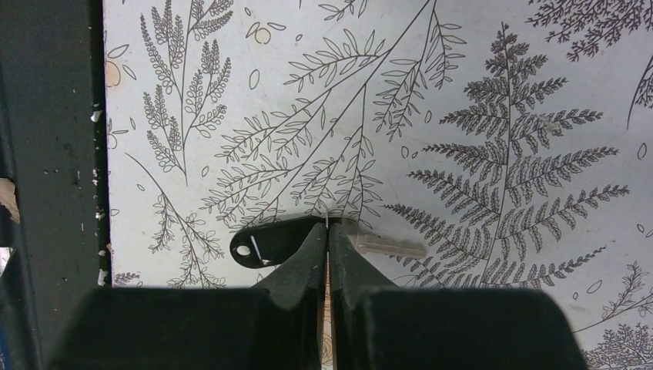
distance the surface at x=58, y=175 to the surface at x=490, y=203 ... 199 mm
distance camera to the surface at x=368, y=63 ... 128 mm
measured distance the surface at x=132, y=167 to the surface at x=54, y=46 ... 55 mm
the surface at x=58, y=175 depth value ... 155 mm
